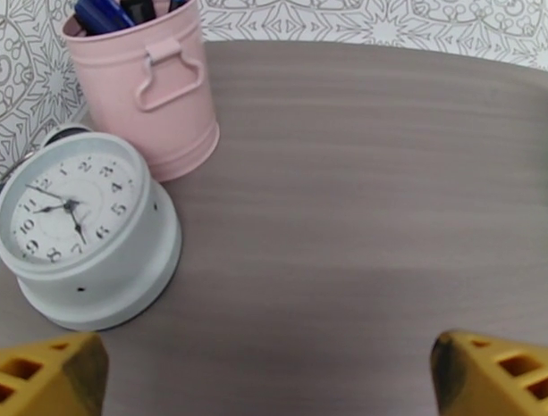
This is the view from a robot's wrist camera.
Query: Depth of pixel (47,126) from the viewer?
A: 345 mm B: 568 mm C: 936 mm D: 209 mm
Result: A
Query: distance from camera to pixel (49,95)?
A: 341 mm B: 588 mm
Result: A
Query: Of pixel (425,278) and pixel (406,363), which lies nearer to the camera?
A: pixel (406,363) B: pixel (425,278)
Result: A
